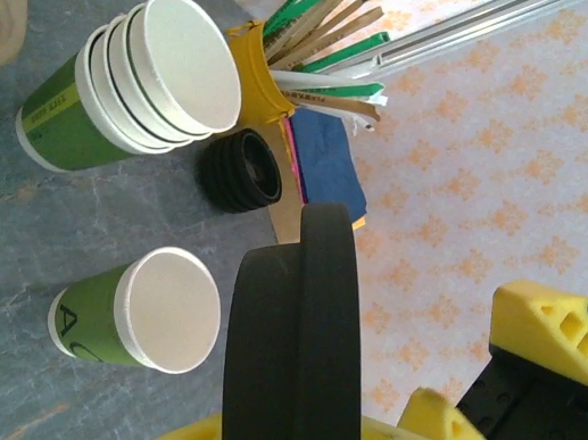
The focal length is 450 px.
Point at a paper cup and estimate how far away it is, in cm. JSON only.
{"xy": [147, 312], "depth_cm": 29.4}
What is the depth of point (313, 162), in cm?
61.8
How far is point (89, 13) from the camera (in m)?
0.41
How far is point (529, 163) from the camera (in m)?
0.72
